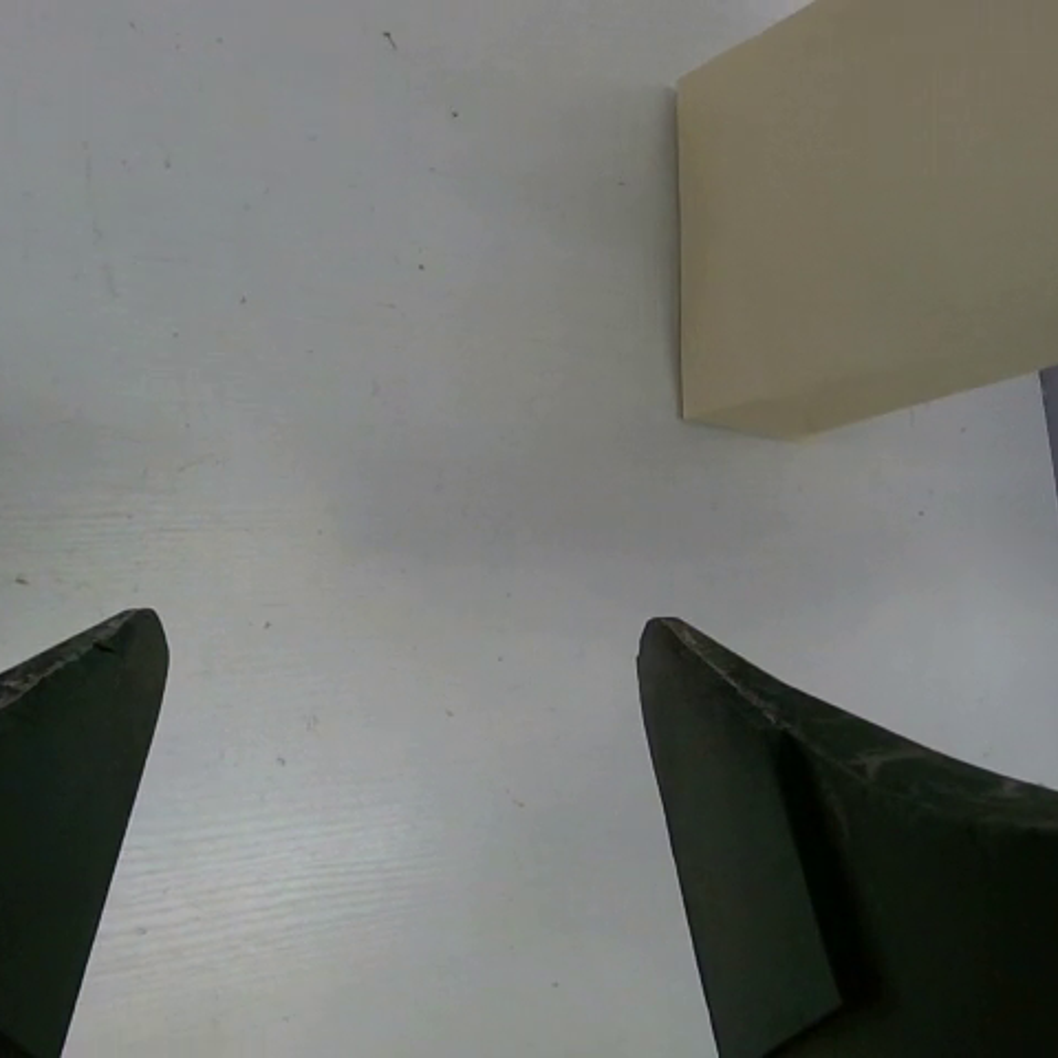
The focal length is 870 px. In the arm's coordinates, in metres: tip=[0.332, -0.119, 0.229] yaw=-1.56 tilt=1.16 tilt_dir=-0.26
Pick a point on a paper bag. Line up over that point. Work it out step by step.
Paper bag: at (909, 199)
Going straight down, the gripper lands at: (131, 676)
Gap right in the image ≈ 0.288 m
Gap up in the image ≈ 0.213 m
Image right, in the arm's axes = (cos(yaw), sin(yaw)) = (cos(-1.56), sin(-1.56)) = (0.011, -1.000)
Image up, in the arm's axes = (-sin(yaw), cos(yaw)) = (1.000, 0.011)
Move = gap right * image right + gap up * image up = 0.288 * (0.011, -1.000) + 0.213 * (1.000, 0.011) = (0.216, -0.286) m
New position = tip + move = (0.332, -0.119) + (0.216, -0.286) = (0.548, -0.405) m
Distance to move = sqrt(0.216^2 + (-0.286)^2) = 0.358 m
Lined up before moving (within 0.02 m)? 0.358 >= 0.02, so no
